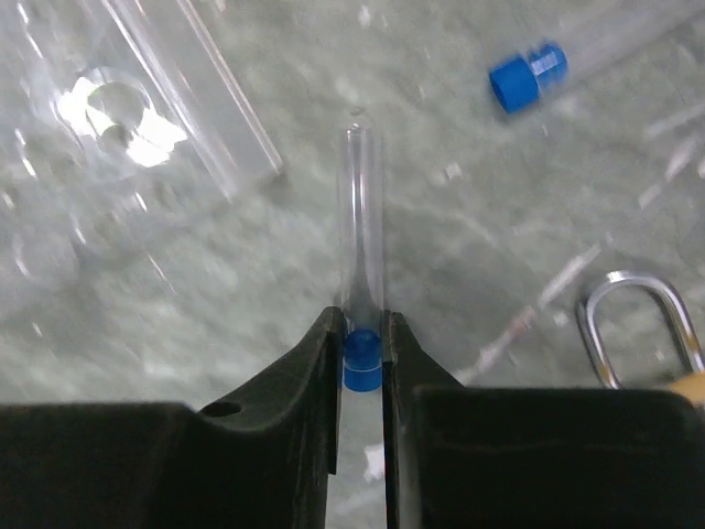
Can you estimate how long the blue cap at (527,77) is? Looks like 0.7 inches.
Can you estimate how wide the blue cap at (527,77) actually is? About 0.5 inches across.
The blue cap at (527,77) — depth? Looks like 4.7 inches.
